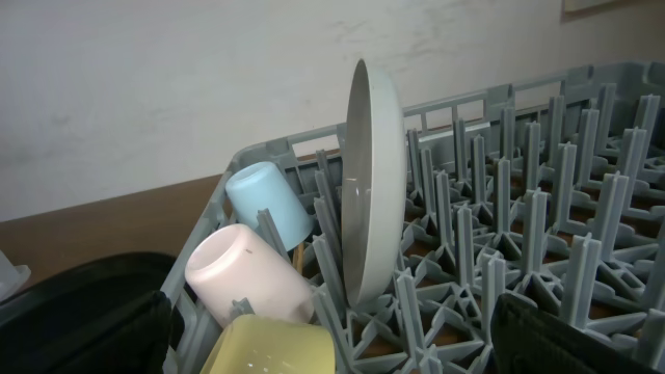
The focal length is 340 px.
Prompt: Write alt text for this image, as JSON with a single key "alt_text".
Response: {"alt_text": "A grey plastic dish rack holding a white plate and light blue, pink and yellow cups, against a pale wall"}

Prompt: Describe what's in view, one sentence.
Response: A grey pegged rack holds an upright white dish and three pastel cups, with a dark round object to the left and a plain pale wall behind.

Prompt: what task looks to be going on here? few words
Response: loading or unloading a dish rack

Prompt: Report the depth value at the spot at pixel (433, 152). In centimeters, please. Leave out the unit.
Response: 44.0

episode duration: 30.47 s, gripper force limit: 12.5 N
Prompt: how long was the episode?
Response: 30.47 s

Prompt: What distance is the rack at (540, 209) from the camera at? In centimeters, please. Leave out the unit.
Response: 24.5

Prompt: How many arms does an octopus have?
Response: An octopus has eight arms.

